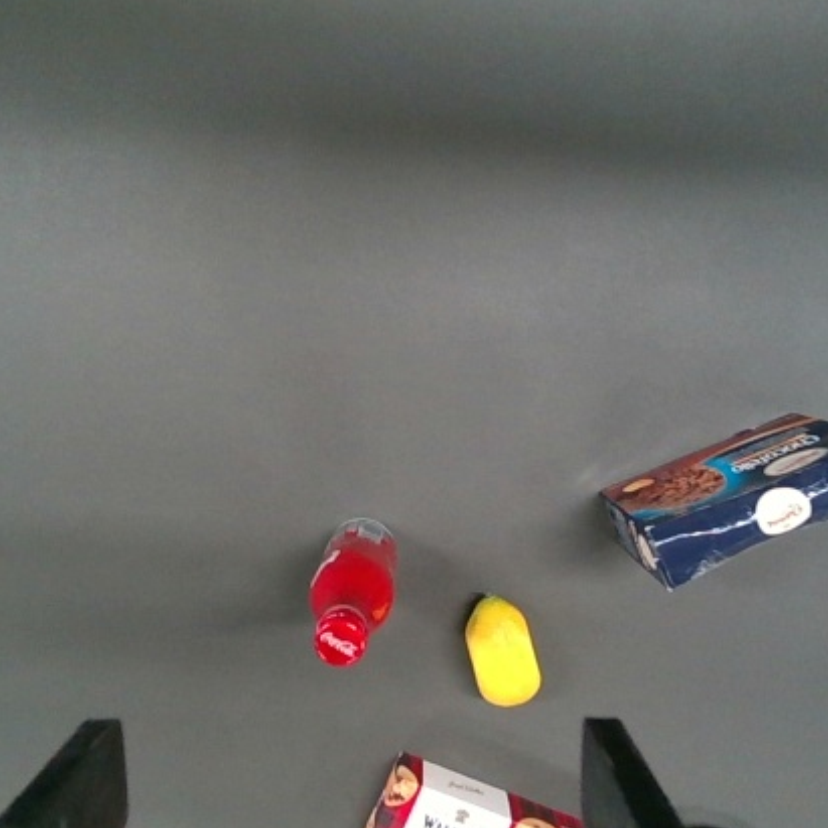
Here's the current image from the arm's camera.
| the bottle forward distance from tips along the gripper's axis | 295 mm |
